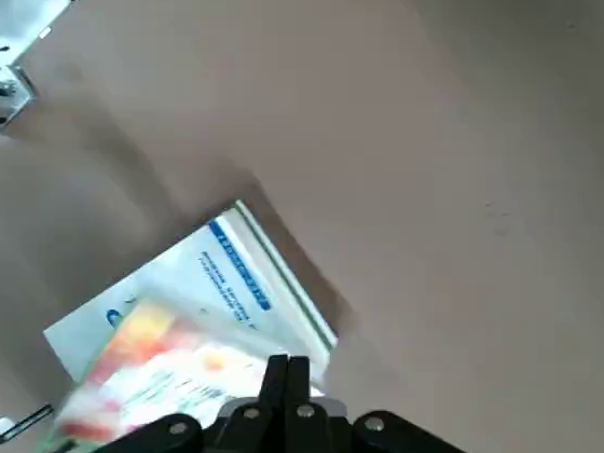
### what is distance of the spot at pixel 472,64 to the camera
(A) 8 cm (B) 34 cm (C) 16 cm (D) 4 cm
B

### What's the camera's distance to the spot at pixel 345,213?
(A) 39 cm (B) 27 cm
A

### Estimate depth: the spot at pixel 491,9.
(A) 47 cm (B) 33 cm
B

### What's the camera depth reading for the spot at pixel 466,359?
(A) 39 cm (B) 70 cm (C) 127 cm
A

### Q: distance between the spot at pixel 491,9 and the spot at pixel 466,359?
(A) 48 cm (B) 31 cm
B

